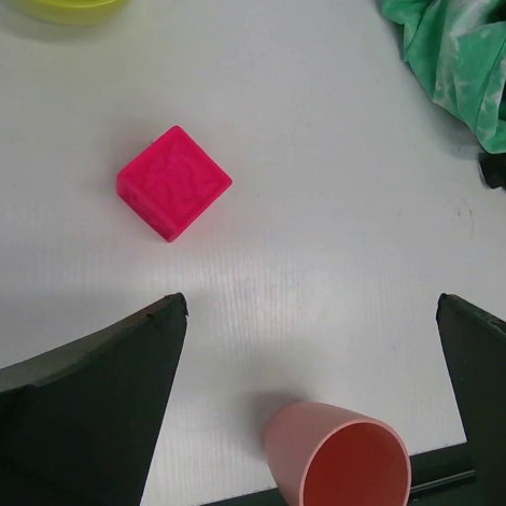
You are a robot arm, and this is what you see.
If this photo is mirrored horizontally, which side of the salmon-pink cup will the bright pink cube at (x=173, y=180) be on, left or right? right
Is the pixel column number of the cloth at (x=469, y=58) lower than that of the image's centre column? no
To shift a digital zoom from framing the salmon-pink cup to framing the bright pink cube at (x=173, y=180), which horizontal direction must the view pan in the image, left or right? left
